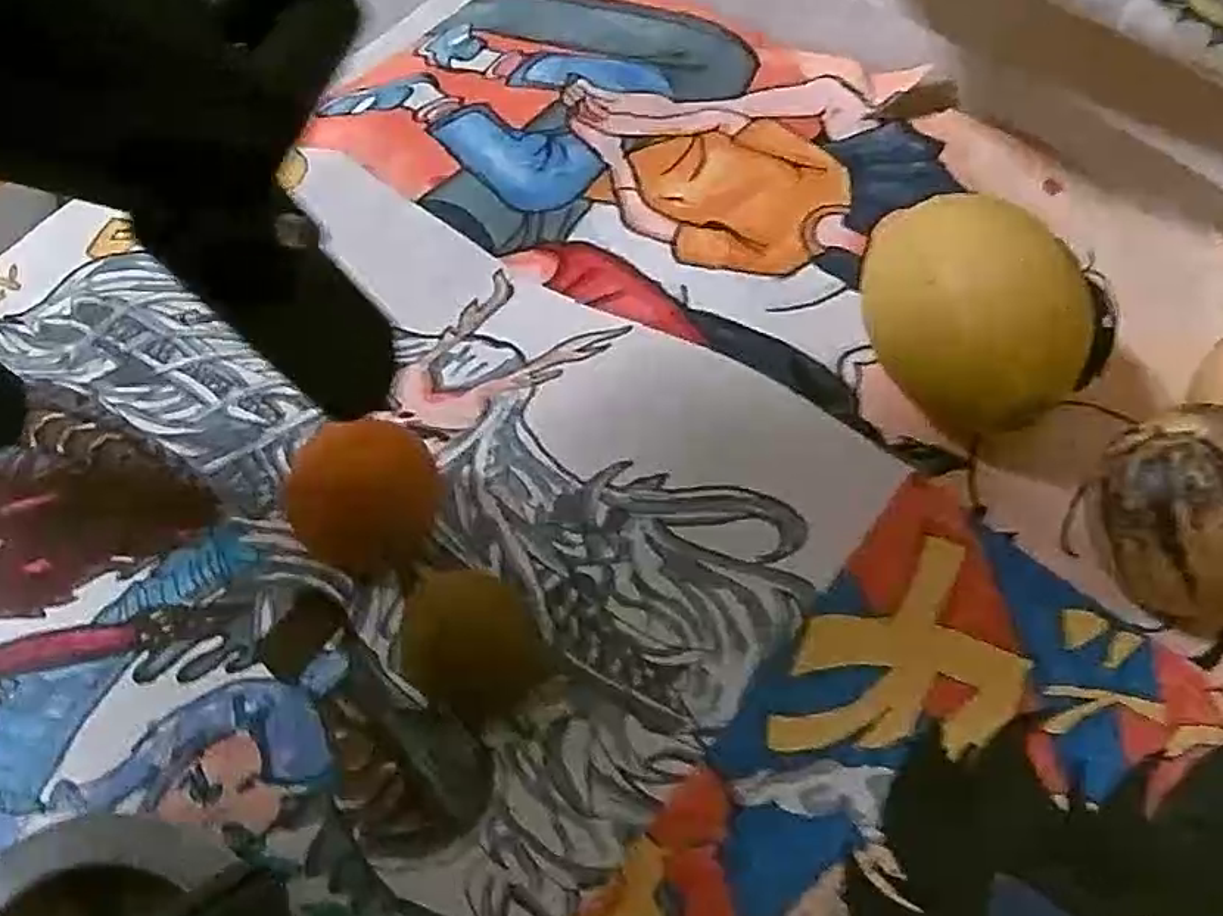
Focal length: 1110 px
Should I tell someone to clear more table space for the smaller olive-green fruit at (475, 647) than for the large yellow fruit at (980, 312)? no
Poking the large yellow fruit at (980, 312) so it drifts away from the smaller olive-green fruit at (475, 647): right or left side, as the camera sees it? left
To move the orange fruit at (364, 497) onto the spot of the large yellow fruit at (980, 312) by the shortest path, which way does it go in the image, left or right? right
Would rotating the camera to the right push the orange fruit at (364, 497) further from the centre of view? yes
Which of the large yellow fruit at (980, 312) or the smaller olive-green fruit at (475, 647) would throw a shadow covering less area if both stood equally far from a single light? the smaller olive-green fruit
